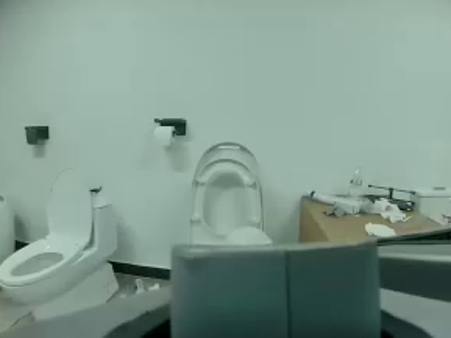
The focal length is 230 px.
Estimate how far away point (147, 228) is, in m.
1.500
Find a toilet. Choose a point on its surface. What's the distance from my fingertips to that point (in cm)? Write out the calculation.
Where the fingertips would meet: pixel (275, 272), depth ≈ 11.0 cm
Toilet: pixel (225, 209), depth ≈ 120.3 cm
Ahead = object depth - fingertip depth = 120.3 - 11.0 = 109.3 cm
Right of the fingertips ≈ -18.1 cm
Down from the fingertips ≈ 18.1 cm
Distance = √(ahead² + right² + down²) = √(109.3² + (-18.1)² + 18.1²) = 112.3 cm
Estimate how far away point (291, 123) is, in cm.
138.9
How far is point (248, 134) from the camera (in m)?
1.411
